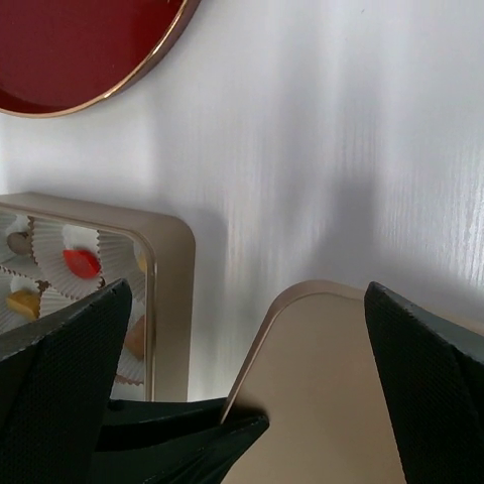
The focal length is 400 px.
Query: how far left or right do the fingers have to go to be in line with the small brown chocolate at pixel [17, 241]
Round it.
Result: For the small brown chocolate at pixel [17, 241]: 0.20 metres to the left.
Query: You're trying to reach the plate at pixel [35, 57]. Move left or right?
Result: Going by the photo, left.
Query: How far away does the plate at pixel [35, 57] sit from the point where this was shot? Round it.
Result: I'd say 0.31 metres.
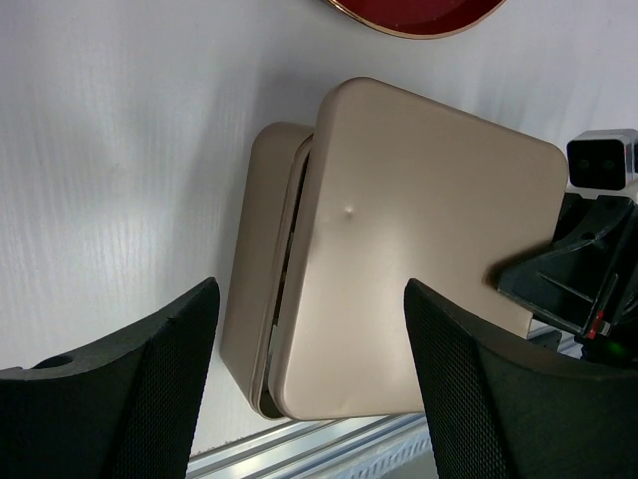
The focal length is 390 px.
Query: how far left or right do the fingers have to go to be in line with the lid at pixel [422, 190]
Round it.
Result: For the lid at pixel [422, 190]: 0.06 metres to the right.
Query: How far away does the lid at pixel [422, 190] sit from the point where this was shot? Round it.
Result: I'd say 0.21 metres.
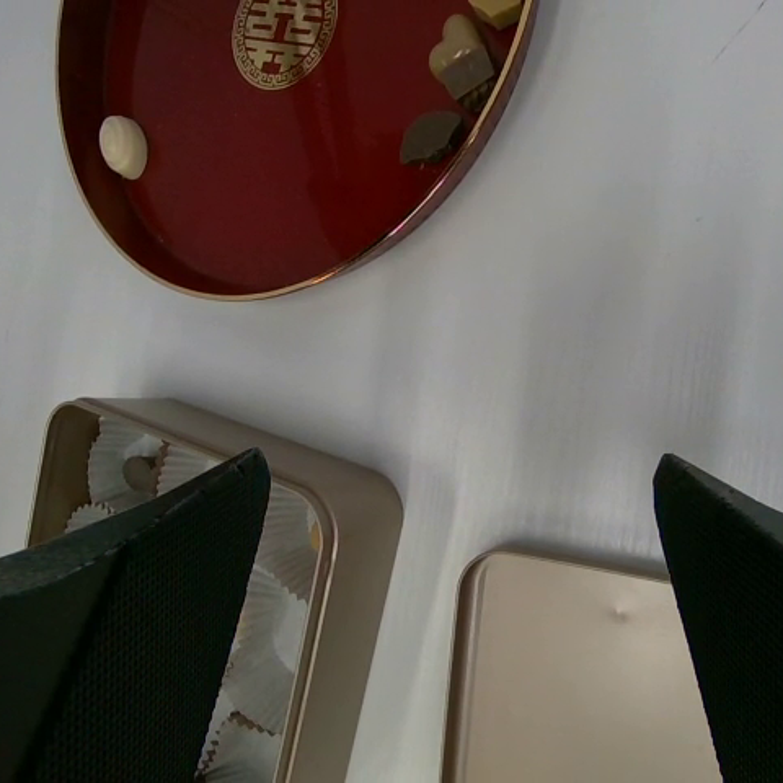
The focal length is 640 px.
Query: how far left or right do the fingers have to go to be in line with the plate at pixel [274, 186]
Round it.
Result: For the plate at pixel [274, 186]: 0.10 metres to the left.
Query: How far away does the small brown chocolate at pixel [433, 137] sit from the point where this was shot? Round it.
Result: I'd say 0.28 metres.
